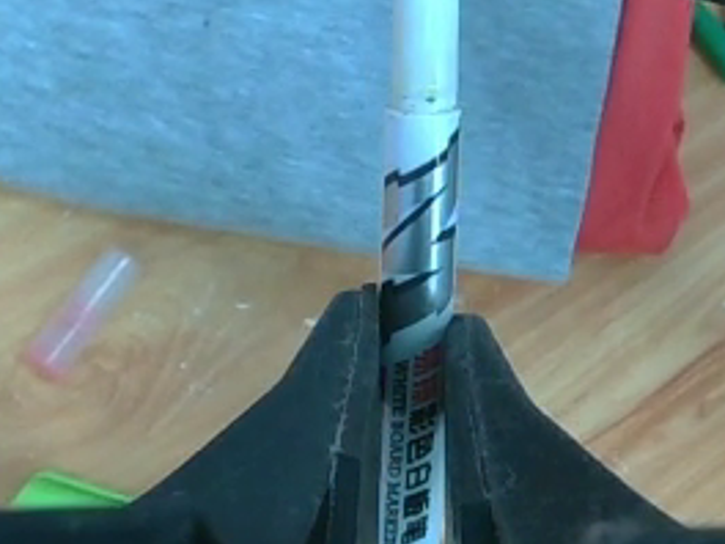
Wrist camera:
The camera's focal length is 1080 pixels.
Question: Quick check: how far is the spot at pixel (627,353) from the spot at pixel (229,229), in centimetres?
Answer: Roughly 14.2 centimetres.

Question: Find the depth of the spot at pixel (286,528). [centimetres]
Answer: Somewhere near 7.9 centimetres.

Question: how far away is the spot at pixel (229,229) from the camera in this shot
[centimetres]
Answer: That's 31.5 centimetres.

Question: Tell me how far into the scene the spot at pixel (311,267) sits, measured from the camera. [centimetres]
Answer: About 33.4 centimetres.

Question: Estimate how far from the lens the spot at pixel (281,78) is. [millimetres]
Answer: That's 306 millimetres.

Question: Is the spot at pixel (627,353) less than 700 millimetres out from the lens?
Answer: yes

